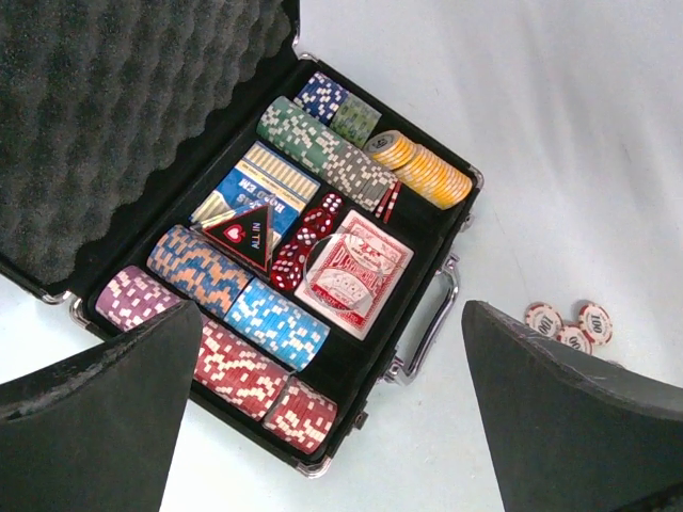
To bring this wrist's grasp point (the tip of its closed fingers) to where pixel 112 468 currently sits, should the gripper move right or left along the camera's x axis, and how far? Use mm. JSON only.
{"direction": "left", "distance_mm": 41}

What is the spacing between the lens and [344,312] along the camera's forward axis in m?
0.358

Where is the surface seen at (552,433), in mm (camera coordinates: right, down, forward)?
(41, 35, 89)

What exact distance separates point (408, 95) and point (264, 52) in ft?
0.533

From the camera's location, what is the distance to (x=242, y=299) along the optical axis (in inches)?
12.60

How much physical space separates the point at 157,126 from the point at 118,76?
0.171ft

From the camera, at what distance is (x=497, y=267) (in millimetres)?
439

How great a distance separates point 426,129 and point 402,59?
8.8 cm

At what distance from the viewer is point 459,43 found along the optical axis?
20.54 inches

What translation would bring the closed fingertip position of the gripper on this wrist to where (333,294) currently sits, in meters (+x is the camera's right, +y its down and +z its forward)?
(-0.001, 0.012, 0.209)

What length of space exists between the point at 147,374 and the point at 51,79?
0.628 ft

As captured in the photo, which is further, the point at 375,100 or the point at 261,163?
the point at 375,100

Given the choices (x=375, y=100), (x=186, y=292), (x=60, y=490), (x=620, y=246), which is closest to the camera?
(x=60, y=490)

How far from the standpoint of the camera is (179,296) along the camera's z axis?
0.330 meters

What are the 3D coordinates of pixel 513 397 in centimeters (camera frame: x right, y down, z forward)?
(4.0, 3.3, 10.7)

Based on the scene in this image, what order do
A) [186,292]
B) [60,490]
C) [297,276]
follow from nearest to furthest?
[60,490] < [186,292] < [297,276]

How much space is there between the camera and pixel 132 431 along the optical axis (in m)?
0.100

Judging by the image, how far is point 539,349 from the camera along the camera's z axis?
0.100 m

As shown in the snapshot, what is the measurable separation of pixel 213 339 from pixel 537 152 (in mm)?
393

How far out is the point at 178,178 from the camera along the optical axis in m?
0.340

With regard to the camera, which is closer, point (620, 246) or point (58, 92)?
point (58, 92)

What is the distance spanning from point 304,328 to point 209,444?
110mm

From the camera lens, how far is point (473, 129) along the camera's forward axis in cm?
48.6

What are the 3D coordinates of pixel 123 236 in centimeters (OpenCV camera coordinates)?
(-15.2, -1.4, 31.6)

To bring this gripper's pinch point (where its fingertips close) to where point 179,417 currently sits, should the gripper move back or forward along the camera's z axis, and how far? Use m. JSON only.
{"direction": "back", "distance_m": 0.018}

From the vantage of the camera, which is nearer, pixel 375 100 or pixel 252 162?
pixel 252 162

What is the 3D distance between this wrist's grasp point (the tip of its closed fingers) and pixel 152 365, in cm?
5.8
